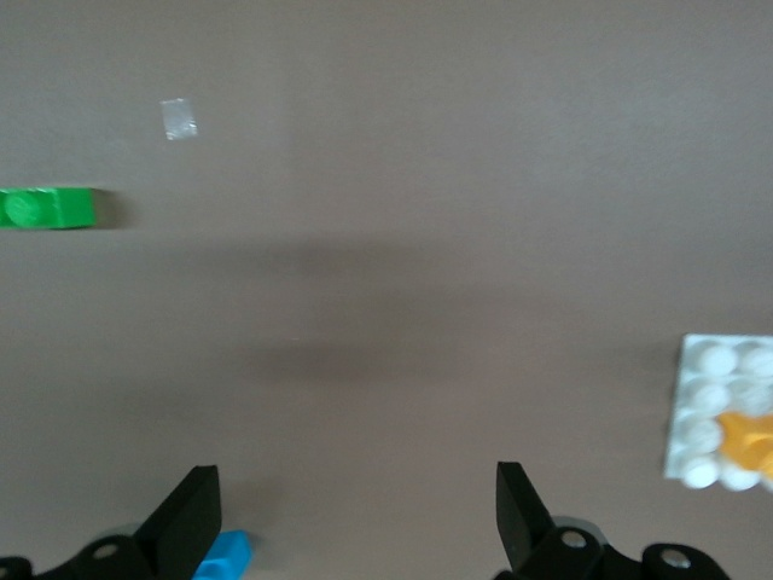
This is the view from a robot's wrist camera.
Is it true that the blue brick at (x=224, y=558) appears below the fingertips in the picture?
yes
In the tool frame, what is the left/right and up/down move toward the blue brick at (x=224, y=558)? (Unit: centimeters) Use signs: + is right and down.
[-13.9, 19.6]
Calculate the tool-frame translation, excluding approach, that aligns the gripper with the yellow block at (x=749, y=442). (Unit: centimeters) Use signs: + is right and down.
[28.6, 6.8]
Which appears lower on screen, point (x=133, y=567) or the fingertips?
point (x=133, y=567)
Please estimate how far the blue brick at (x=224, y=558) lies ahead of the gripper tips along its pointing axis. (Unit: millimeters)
236
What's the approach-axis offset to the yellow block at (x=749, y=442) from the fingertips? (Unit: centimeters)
18.8
